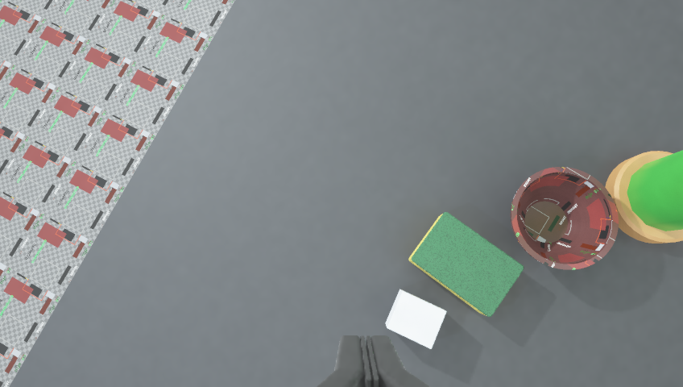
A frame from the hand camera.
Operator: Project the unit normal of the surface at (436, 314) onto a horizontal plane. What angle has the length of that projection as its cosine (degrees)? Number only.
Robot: 90
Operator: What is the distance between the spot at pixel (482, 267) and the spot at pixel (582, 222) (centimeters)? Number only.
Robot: 11.2
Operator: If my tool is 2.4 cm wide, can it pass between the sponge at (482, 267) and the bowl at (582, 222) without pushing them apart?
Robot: Nope
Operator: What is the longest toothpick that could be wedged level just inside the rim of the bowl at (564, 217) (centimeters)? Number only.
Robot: 8.5
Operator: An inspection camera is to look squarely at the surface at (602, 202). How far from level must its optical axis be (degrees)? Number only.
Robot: 16
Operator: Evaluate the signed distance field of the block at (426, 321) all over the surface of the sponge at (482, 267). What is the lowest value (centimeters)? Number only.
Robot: 1.9
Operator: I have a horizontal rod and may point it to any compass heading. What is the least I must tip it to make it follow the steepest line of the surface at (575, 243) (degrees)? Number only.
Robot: 56
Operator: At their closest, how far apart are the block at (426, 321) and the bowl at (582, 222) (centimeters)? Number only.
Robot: 9.0
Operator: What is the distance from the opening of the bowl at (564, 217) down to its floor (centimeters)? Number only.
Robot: 4.0
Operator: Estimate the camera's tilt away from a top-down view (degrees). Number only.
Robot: 11
